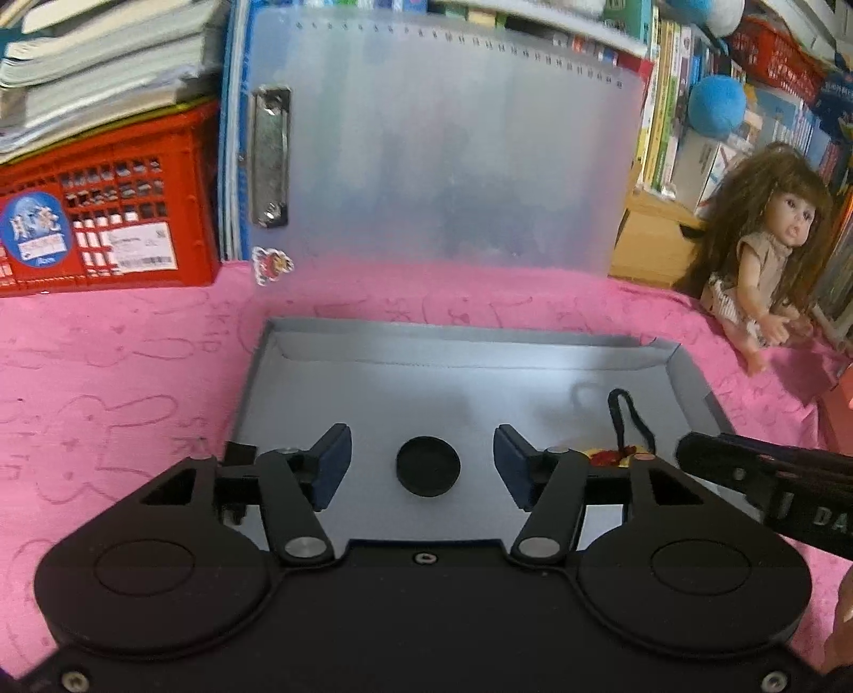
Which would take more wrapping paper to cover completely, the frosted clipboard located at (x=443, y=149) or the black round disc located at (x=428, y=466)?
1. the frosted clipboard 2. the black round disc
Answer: 1.
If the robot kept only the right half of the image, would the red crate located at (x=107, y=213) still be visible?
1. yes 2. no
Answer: 2.
